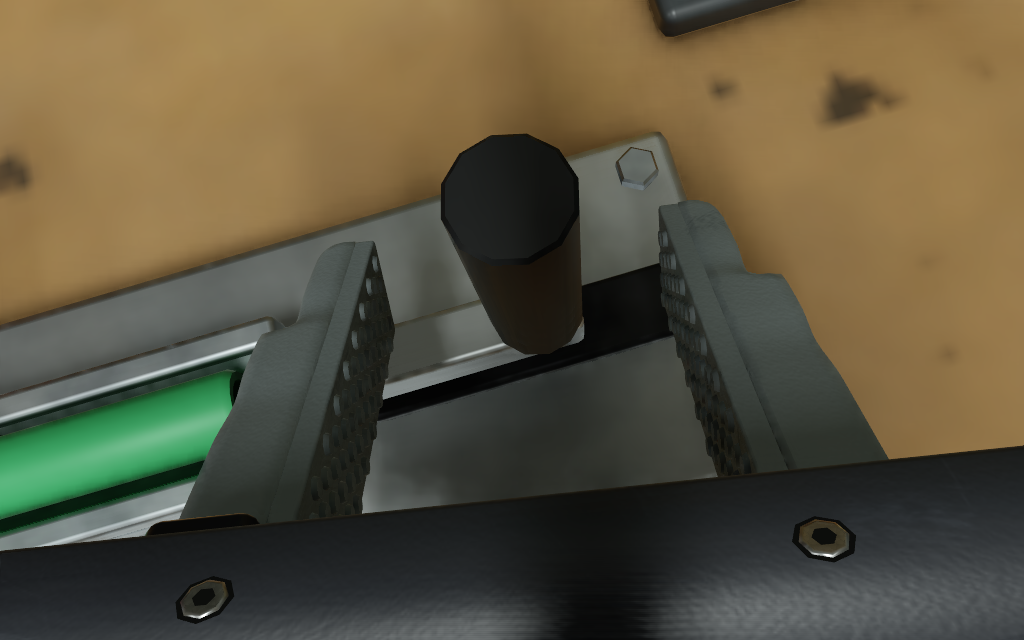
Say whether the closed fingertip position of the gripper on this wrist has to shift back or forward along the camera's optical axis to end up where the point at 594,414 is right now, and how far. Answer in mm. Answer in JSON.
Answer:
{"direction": "forward", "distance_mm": 68}

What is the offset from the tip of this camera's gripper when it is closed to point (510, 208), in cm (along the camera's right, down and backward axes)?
(-0.2, -0.8, 3.0)

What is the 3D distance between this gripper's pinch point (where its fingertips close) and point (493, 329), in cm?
4.4

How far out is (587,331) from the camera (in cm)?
23.0

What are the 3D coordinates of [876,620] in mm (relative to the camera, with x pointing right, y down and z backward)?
(26, 21, -62)

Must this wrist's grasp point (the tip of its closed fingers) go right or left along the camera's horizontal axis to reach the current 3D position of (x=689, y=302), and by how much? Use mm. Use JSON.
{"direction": "right", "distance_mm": 25}

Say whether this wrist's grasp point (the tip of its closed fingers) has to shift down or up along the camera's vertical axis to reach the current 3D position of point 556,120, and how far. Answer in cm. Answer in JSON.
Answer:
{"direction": "up", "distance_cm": 5.1}

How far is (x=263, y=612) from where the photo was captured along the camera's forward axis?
7.0 centimetres

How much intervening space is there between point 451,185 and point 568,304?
4.4cm

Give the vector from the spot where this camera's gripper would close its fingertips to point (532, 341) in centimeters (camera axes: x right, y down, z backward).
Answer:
(0.3, 1.4, -2.5)

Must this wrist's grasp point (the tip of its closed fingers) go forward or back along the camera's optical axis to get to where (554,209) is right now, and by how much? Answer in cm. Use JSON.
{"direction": "back", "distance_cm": 3.1}

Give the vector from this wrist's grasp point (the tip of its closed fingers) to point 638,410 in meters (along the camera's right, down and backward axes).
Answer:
(0.031, 0.033, -0.067)

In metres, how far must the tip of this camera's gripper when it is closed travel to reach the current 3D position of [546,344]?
0.032

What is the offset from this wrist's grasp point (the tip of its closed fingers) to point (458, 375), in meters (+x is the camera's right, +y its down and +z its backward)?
(-0.015, 0.023, -0.054)

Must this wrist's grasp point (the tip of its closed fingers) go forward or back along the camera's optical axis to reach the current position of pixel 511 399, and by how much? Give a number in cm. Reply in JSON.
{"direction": "forward", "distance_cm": 7.0}

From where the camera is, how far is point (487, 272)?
0.139 meters

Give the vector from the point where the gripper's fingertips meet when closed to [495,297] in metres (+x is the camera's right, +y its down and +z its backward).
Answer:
(-0.005, 0.005, 0.008)

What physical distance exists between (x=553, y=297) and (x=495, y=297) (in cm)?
1.1

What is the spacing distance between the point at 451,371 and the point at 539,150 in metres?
0.087

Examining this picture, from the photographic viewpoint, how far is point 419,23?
277 mm
